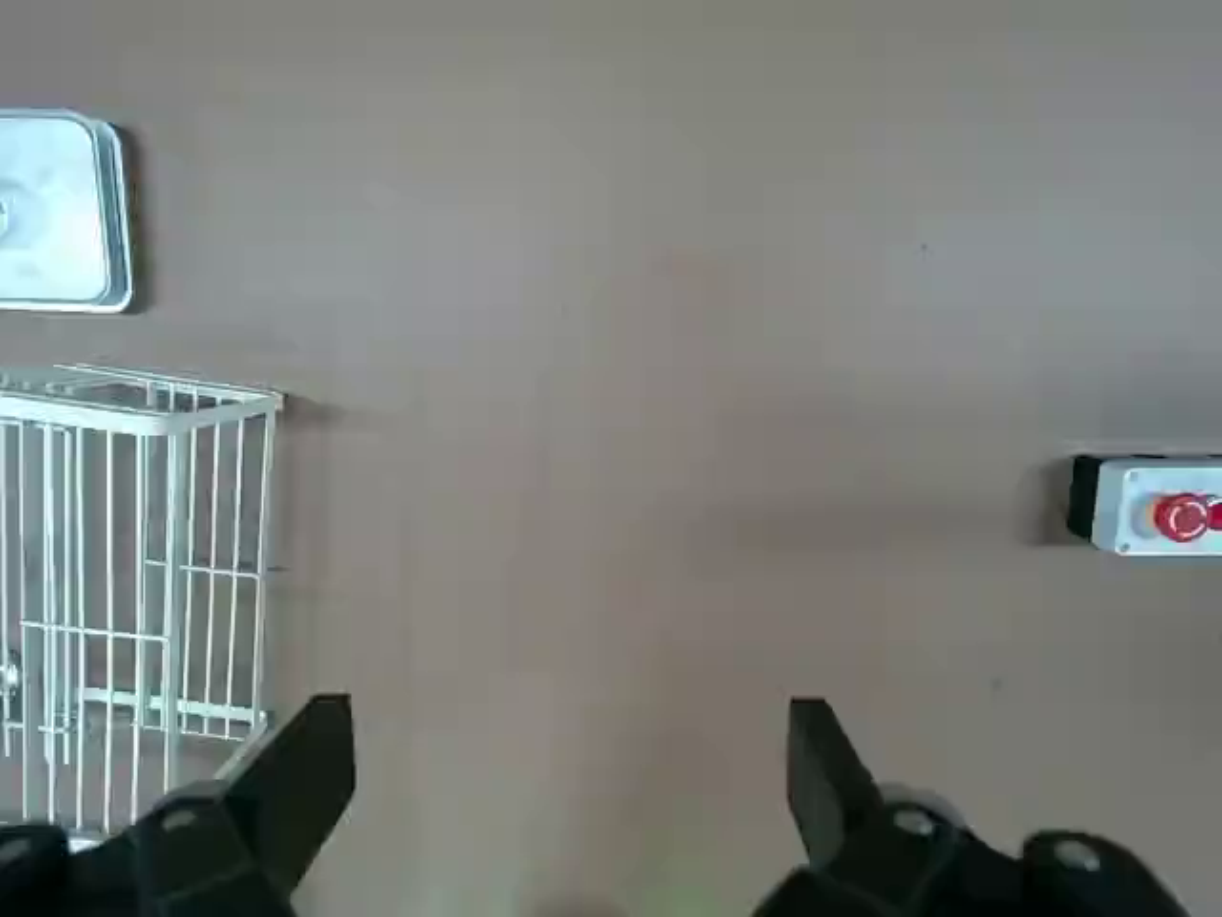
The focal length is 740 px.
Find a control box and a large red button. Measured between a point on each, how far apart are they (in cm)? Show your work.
Control box: at (1135, 505), depth ≈ 57.0 cm
Large red button: at (1180, 516), depth ≈ 55.6 cm
Gap in the image plane ≈ 2.6 cm
Depth gap = 57.0 - 55.6 = 1.4 cm
Total distance = sqrt(gap in the image plane^2 + depth gap^2) = sqrt(2.6^2 + 1.4^2) = 3.0 cm
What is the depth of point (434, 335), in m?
0.614
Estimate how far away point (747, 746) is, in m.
0.682
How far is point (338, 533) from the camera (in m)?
0.646
